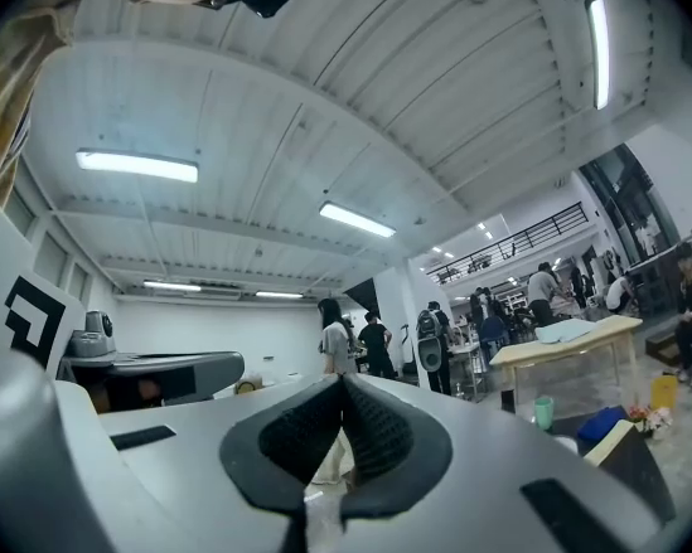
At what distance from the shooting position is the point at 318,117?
1.381m

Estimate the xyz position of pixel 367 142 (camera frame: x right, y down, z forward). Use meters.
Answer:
(0.219, -1.340, 1.692)

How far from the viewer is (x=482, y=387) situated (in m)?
2.441

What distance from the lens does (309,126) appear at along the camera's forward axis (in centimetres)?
144.7

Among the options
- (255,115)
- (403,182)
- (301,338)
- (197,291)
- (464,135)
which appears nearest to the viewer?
(255,115)

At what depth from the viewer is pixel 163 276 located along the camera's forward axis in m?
3.067

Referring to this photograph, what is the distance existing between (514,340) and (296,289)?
6.097m

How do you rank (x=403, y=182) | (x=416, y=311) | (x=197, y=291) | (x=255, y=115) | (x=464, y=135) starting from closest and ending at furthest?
(x=255, y=115) → (x=464, y=135) → (x=403, y=182) → (x=416, y=311) → (x=197, y=291)

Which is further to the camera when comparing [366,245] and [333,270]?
[333,270]

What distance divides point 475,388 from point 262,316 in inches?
211.69

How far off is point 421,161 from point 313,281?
12.065 ft

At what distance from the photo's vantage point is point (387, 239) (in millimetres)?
3640

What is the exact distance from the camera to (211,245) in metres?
2.809

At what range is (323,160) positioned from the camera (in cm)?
182.3

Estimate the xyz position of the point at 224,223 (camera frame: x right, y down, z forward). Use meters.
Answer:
(-1.692, -0.751, 2.364)

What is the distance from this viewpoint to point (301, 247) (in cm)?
305.0

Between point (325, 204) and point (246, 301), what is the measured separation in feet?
13.728

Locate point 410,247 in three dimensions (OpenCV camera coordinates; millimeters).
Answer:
(1312, -594, 3782)

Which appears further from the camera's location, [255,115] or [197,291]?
[197,291]

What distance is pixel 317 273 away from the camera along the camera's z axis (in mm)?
4679

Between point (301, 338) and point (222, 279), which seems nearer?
point (222, 279)

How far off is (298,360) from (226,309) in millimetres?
2641

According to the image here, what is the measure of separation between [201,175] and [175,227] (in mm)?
956
